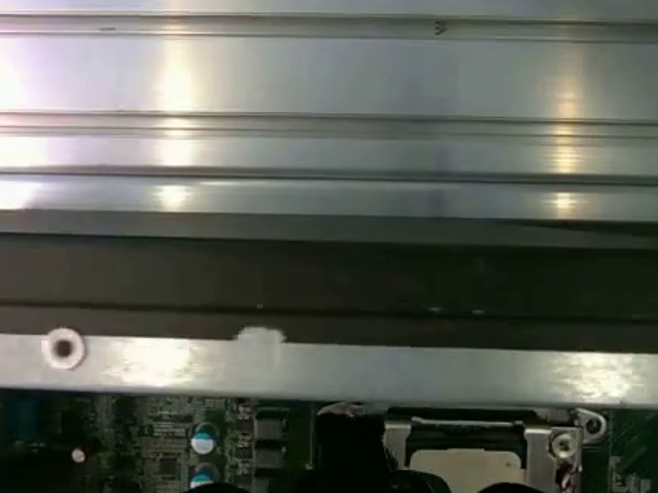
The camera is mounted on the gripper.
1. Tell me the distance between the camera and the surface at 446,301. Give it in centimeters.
7.2cm
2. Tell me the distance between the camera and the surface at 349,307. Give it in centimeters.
7.1cm
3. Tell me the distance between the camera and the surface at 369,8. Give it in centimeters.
23.7cm
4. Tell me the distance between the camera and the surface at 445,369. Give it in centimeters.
7.1cm
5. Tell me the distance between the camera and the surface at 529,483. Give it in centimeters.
22.0cm
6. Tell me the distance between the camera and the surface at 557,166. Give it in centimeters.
24.9cm
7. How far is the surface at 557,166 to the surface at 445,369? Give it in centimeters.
20.1cm
